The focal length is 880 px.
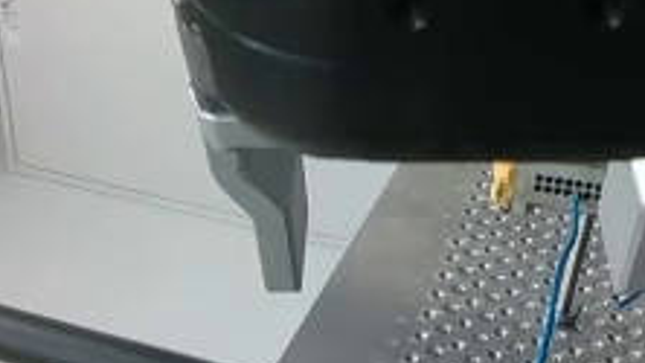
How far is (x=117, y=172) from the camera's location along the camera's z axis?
182.9 cm

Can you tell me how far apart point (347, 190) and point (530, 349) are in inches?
47.79

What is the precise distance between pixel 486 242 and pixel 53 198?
1453 mm

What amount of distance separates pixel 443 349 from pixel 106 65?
137.9cm

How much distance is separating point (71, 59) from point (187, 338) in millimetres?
600

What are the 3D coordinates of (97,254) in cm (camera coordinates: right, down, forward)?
(-42.1, 13.8, 169.5)

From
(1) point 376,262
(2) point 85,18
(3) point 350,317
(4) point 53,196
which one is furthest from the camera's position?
(4) point 53,196

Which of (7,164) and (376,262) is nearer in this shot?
(376,262)

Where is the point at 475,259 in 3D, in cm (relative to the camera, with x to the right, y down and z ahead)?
(9.3, 4.8, 53.0)

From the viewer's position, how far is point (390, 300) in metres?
0.490

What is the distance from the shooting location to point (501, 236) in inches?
21.91

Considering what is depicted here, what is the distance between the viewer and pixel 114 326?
152.8 centimetres

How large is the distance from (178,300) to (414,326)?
3.836ft

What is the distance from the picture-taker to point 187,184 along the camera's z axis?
178.6 cm

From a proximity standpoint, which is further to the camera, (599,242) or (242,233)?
(242,233)

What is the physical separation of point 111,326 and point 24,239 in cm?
31.6

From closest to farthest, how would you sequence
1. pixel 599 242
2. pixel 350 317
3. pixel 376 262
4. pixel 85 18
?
pixel 350 317, pixel 376 262, pixel 599 242, pixel 85 18

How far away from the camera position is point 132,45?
5.493 feet

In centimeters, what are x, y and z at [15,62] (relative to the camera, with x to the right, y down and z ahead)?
(-59.3, -23.0, 178.6)

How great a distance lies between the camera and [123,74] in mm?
1711

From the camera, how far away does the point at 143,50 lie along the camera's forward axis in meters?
1.672

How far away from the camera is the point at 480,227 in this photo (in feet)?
1.852

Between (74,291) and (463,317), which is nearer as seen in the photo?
(463,317)
